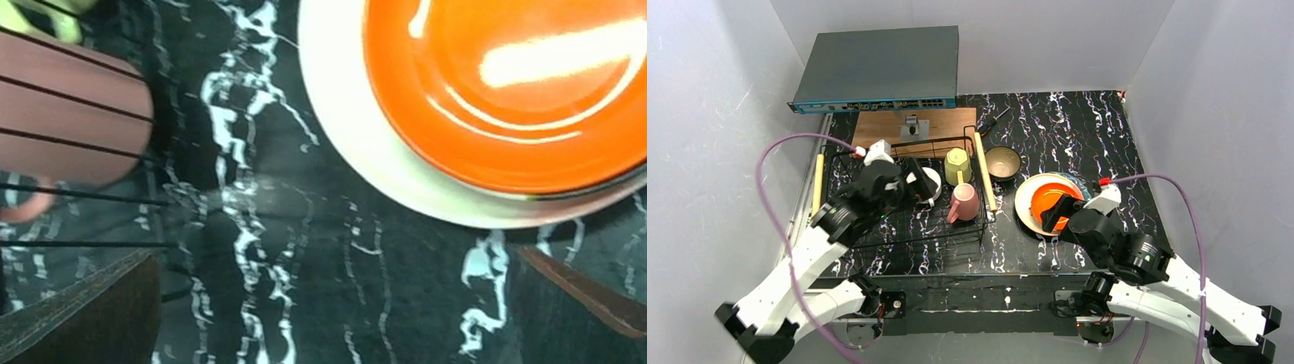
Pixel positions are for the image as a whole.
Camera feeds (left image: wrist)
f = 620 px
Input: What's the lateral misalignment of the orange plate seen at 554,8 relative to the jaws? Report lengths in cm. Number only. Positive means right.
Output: +9.3
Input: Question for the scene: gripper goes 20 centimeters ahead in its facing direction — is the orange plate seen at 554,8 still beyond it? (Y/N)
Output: N
